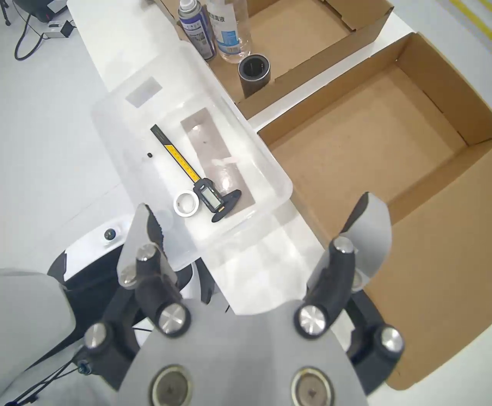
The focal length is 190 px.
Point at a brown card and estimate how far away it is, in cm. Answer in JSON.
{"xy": [207, 138], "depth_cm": 35.3}
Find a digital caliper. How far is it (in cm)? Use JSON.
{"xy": [180, 161], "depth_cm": 34.7}
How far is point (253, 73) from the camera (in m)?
0.30
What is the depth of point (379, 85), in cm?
32.0
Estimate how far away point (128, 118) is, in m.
0.34
